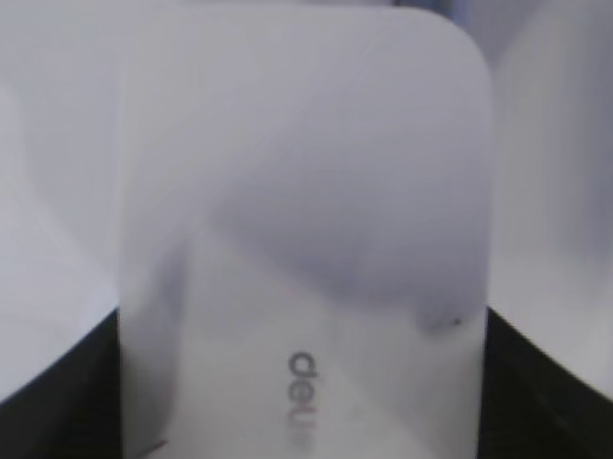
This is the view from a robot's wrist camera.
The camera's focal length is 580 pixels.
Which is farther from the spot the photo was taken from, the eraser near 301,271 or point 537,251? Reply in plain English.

Point 537,251.

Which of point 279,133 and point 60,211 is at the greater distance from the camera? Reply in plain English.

I'd go with point 60,211.

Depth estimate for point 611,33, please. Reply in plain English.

That's 15 centimeters.

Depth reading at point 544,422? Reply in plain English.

I'd estimate 8 centimeters.

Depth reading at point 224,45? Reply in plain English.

Point 224,45 sits about 9 centimeters away.

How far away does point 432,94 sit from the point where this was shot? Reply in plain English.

About 9 centimeters.

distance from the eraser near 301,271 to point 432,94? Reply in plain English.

roughly 4 centimeters

